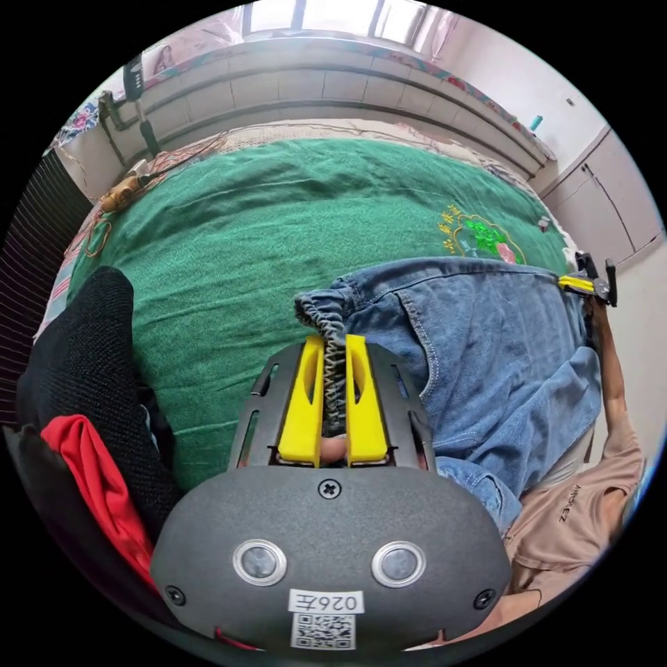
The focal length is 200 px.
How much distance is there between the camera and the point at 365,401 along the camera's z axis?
8.1 centimetres

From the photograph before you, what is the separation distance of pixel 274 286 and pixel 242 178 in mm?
237

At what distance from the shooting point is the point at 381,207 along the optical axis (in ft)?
0.966

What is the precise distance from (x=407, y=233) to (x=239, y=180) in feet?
1.011

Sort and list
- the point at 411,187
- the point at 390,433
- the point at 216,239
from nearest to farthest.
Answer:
the point at 390,433 < the point at 216,239 < the point at 411,187

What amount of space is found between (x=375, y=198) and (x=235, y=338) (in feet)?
1.099

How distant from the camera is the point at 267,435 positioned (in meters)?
0.065

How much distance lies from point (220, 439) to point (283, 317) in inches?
6.43

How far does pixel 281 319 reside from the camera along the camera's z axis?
0.225m

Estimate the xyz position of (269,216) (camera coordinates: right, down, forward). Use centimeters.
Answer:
(-10.6, -19.6, 26.4)

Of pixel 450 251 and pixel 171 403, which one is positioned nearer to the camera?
pixel 171 403

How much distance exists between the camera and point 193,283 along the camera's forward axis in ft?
0.718

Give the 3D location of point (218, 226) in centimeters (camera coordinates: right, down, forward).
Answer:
(-18.7, -18.0, 24.7)

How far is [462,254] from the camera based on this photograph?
11.77 inches

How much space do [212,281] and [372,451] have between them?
26.8 centimetres

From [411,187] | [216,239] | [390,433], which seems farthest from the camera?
[411,187]

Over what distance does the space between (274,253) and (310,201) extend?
130 mm

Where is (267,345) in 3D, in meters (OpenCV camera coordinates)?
(-0.080, 0.006, 0.217)

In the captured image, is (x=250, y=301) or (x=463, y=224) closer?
(x=250, y=301)

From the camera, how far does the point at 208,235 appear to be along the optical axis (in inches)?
9.55

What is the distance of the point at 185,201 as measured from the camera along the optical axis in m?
0.233

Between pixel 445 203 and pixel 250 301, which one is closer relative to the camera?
pixel 250 301

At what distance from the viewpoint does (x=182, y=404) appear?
7.36 inches
